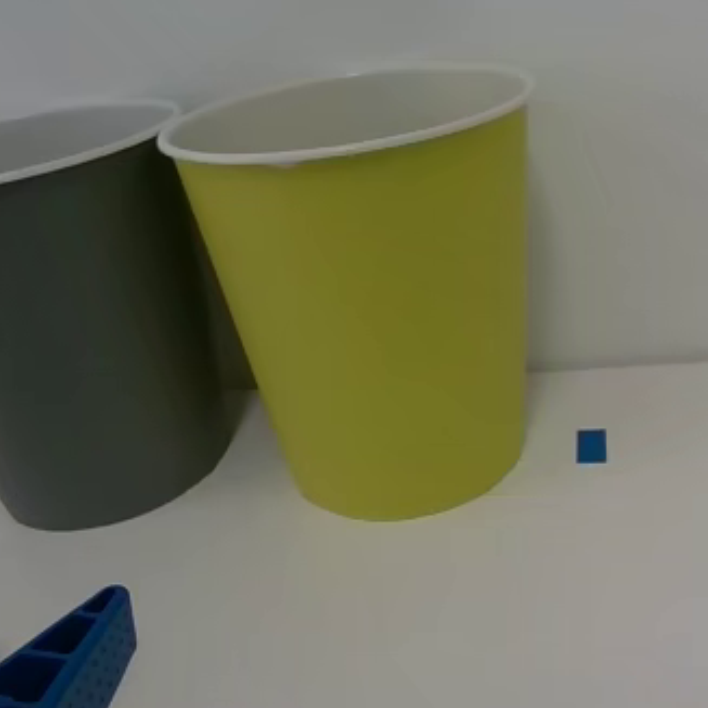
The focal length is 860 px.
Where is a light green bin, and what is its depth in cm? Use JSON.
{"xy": [384, 315], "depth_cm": 44.3}
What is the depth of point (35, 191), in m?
0.453
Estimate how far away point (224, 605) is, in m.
0.478
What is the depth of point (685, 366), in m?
0.613
